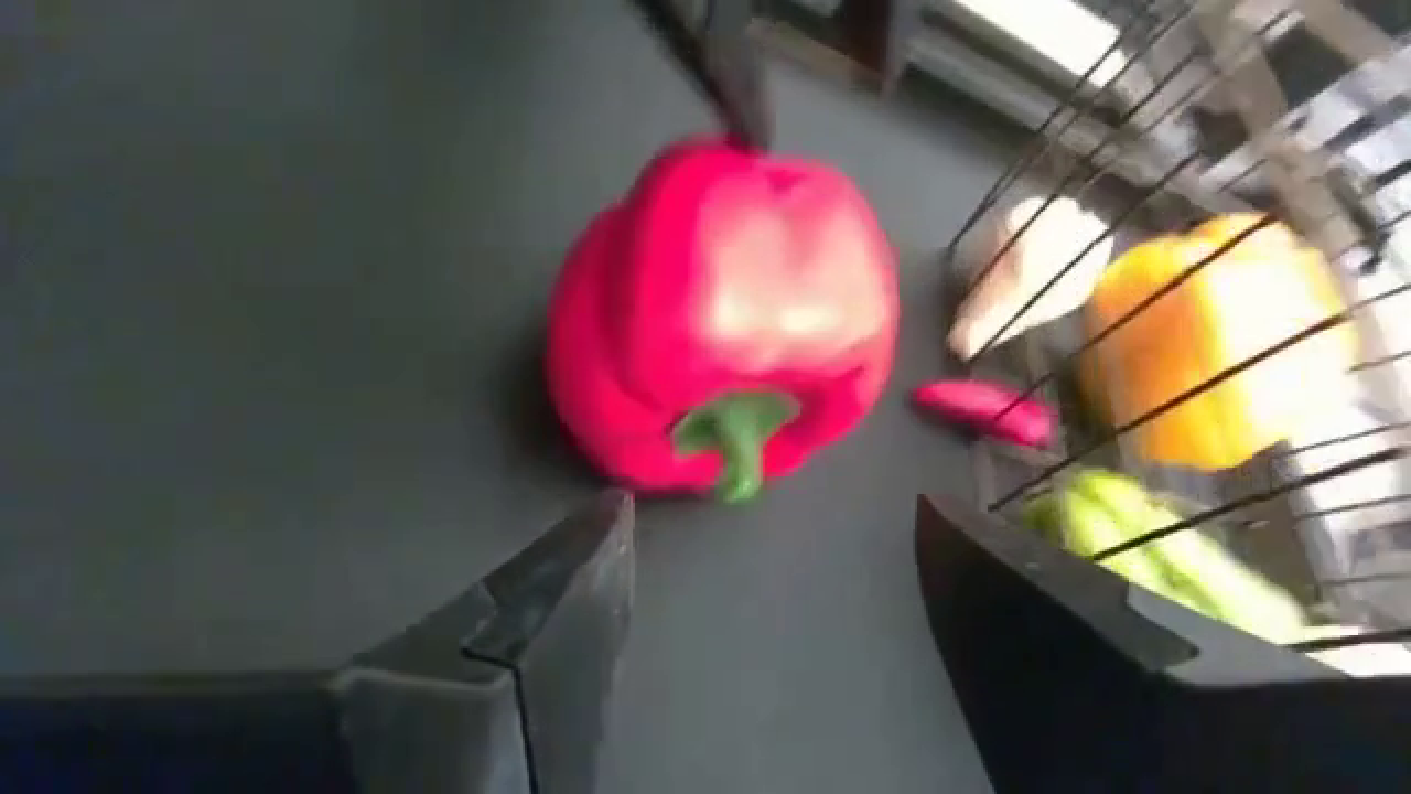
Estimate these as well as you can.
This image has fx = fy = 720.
Could a parallel gripper set to 96 millimetres close around the red pepper at (722, 307)? Return a boolean.
true

From the camera, how far is the red pepper at (722, 307)? Report lengths in mm. Don't use digits.
one hundred thirty-nine millimetres

